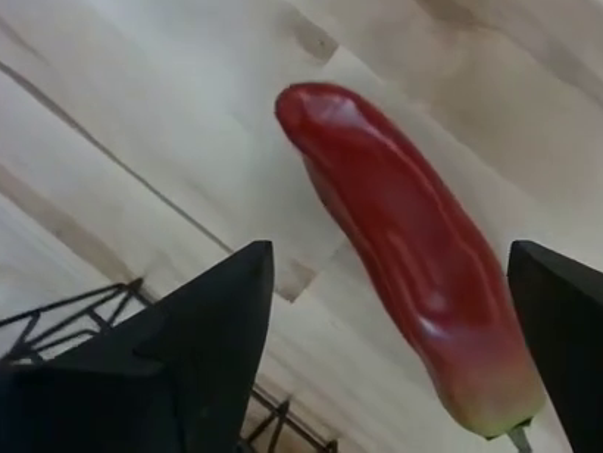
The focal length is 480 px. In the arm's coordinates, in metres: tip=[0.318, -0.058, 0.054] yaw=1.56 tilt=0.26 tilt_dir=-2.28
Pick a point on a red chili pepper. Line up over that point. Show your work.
Red chili pepper: pixel (403, 255)
Where the gripper would land: (413, 231)
Offset right in the image ≈ -0.002 m
Offset up in the image ≈ -0.007 m
Image right, in the arm's axes = (cos(yaw), sin(yaw)) = (cos(1.56), sin(1.56)) = (0.011, 1.000)
Image up, in the arm's axes = (-sin(yaw), cos(yaw)) = (-1.000, 0.011)
Move = offset right × image right + offset up × image up = -0.002 × (0.011, 1.000) + (-0.007) × (-1.000, 0.011) = (0.007, -0.002) m
Goal = tip + move = (0.318, -0.058) + (0.007, -0.002) = (0.325, -0.060) m
Length of the move = √(0.007² + (-0.002)²) = 0.007 m
Already lined up (within 0.02 m)? 0.007 < 0.02, so yes
